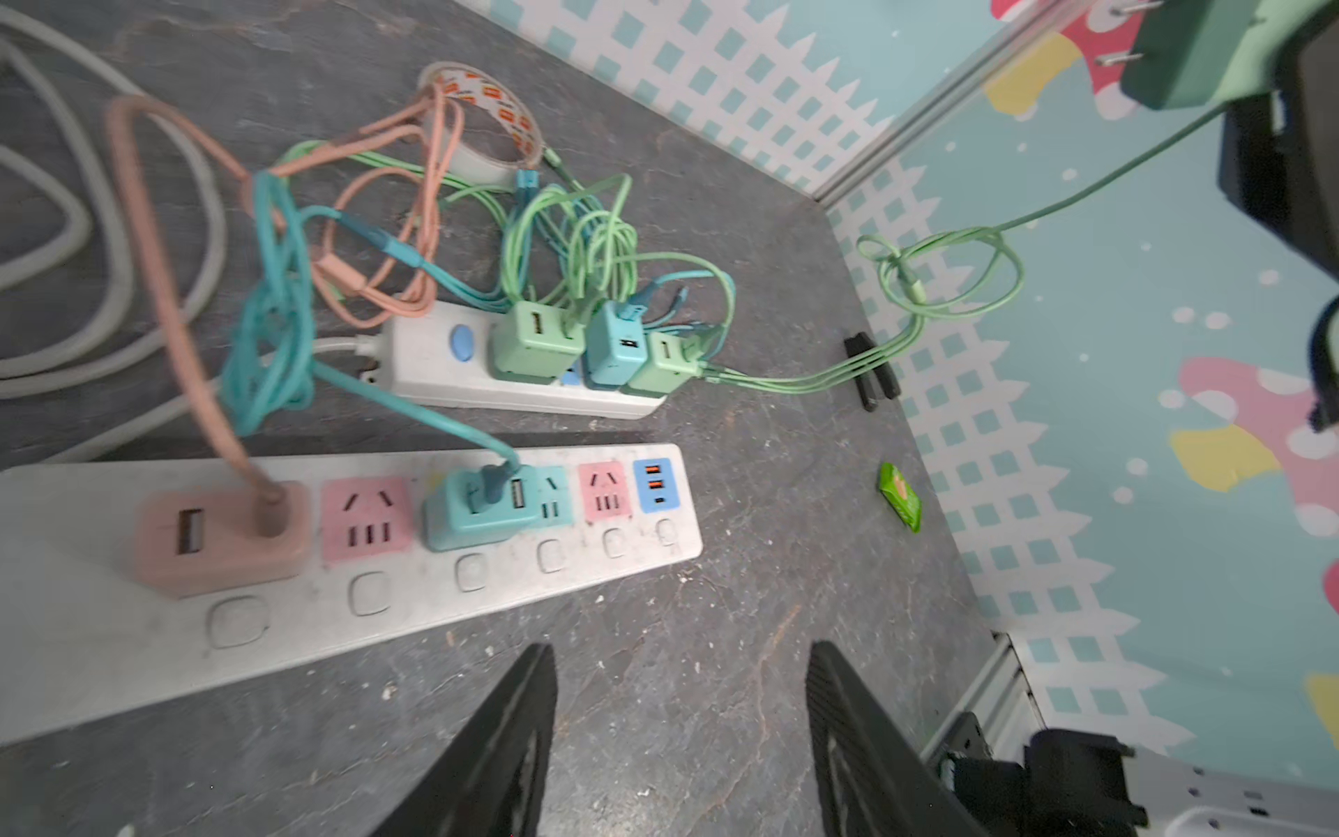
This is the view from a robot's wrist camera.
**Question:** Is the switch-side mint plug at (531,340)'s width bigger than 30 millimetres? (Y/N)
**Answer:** Y

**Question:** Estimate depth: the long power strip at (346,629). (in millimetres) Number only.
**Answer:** 188

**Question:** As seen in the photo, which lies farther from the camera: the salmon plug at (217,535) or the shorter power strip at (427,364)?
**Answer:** shorter power strip

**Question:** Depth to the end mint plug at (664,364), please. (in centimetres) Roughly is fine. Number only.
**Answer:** 30

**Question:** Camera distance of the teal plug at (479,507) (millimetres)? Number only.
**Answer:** 187

